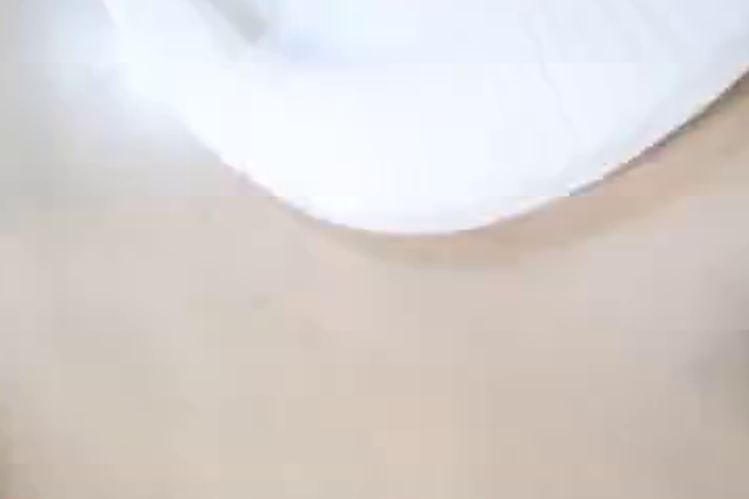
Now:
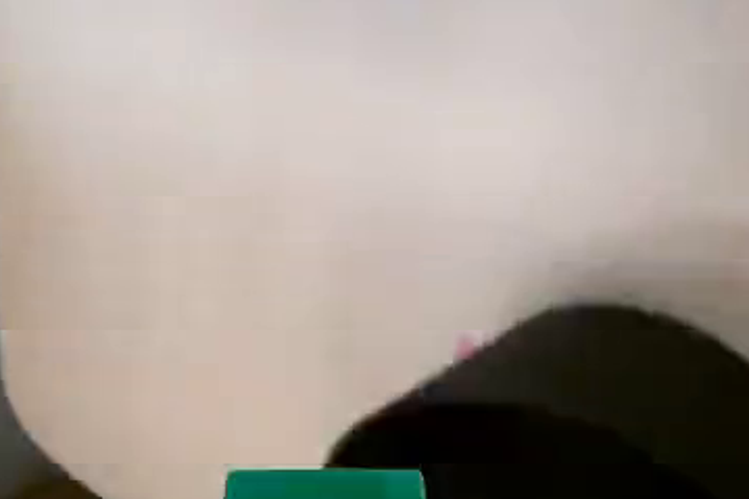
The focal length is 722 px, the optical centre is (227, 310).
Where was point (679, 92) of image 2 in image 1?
[246, 428]
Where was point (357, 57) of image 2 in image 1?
[88, 371]
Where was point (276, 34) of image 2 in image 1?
[47, 347]
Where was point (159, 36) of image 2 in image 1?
out of view
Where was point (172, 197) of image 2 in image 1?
[38, 473]
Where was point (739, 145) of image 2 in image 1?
[293, 482]
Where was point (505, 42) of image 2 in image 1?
[150, 371]
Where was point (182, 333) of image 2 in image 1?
out of view
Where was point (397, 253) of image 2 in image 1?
out of view
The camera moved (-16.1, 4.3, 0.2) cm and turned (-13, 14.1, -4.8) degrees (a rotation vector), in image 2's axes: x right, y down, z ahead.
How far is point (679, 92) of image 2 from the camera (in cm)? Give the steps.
Same point in image 1: (246, 428)
Lens distortion: small
Without the rotation = (246, 428) rotated by (13, -14.1, 4.8) degrees = (63, 257)
Shift in x = 63 − 679 = -616 px
Pixels from centre = 63 − 227 = -164 px
Depth = (focal length × move right − pixels from centre × move ahead) / shift = (722 × (-16.1) − (-164) × 0.2) / (-616) = (-11624.2 − (-32.8)) / (-616) = -11591.4 / (-616) = 18.8 cm
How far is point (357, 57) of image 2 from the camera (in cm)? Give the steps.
Same point in image 1: (88, 371)
Lens distortion: small
Without the rotation = (88, 371) rotated by (13, -14.1, 4.8) degrees = (-110, 183)
Shift in x = -110 − 357 = -467 px
Pixels from centre = -110 − 227 = -337 px
Depth = (focal length × move right − pixels from centre × move ahead) / shift = (722 × (-16.1) − (-337) × 0.2) / (-467) = (-11624.2 − (-67.4)) / (-467) = -11556.8 / (-467) = 24.7 cm
